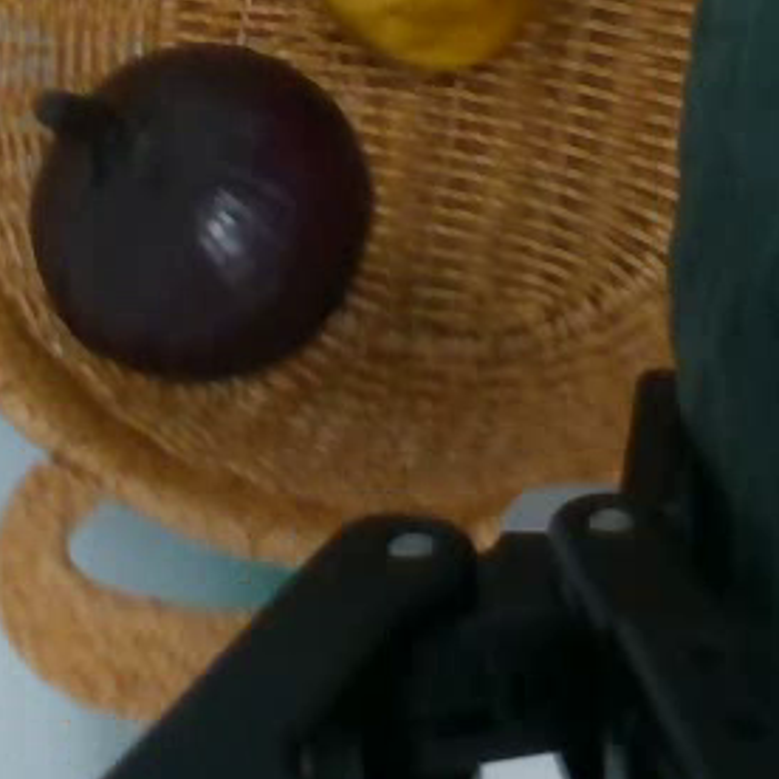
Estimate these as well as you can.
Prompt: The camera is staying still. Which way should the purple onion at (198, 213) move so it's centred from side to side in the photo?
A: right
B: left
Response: A

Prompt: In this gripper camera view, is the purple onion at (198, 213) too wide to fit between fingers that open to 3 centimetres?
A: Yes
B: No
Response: A

